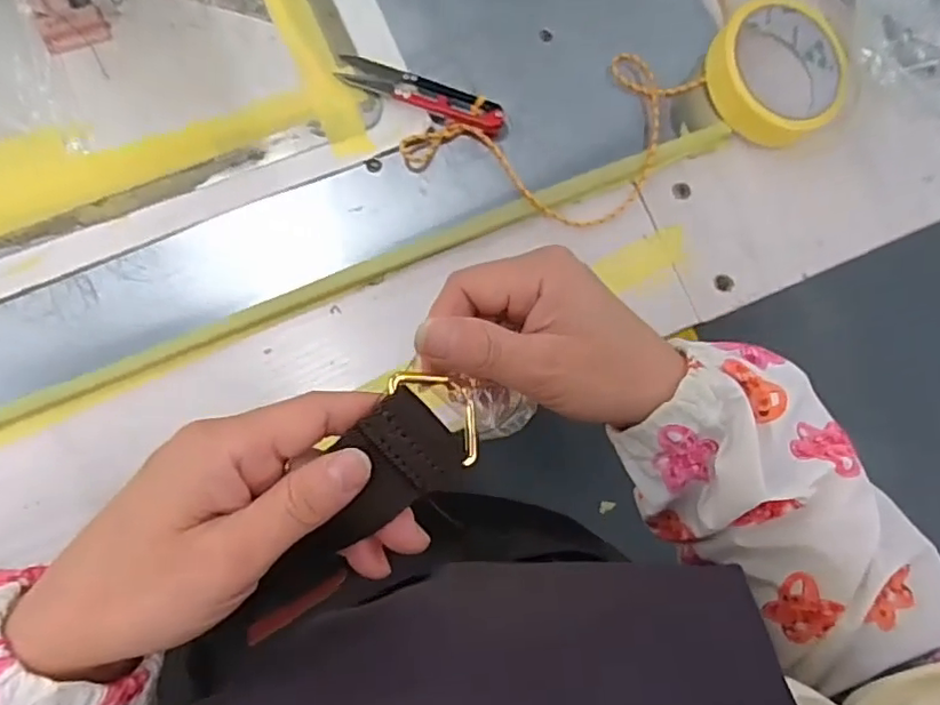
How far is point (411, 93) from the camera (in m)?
0.405
